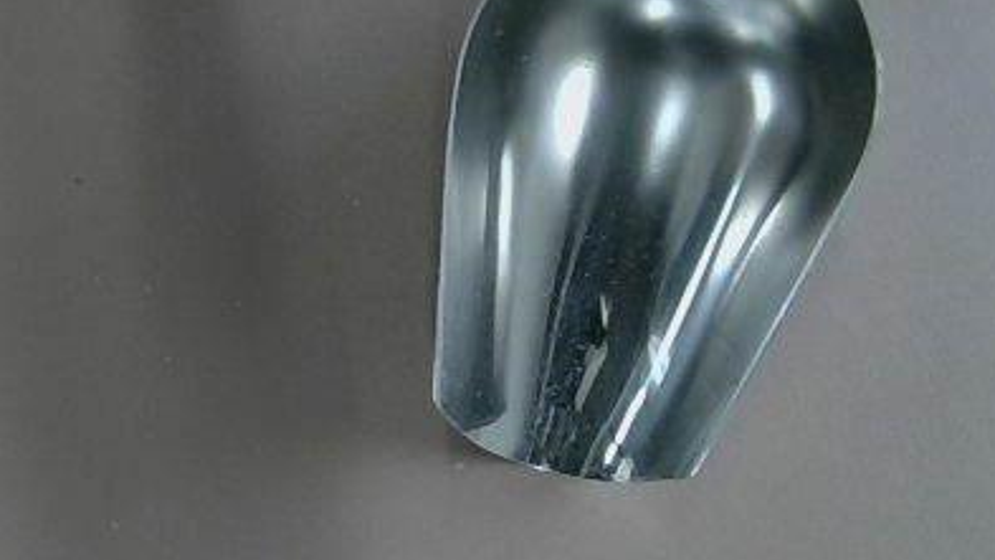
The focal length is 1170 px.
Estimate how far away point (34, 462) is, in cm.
33.4
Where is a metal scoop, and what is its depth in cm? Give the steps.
Location: (667, 87)
Edge pixels: (472, 26), (837, 208)
Size in the image = sqrt((837 - 472)**2 + (208 - 26)**2) = 408 px
Actual size ~ 9.7 cm
Depth = focal length * actual size / size in the image = 1170 * 9.7 / 408 = 27.8 cm
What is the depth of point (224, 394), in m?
0.328
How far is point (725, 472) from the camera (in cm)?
31.9
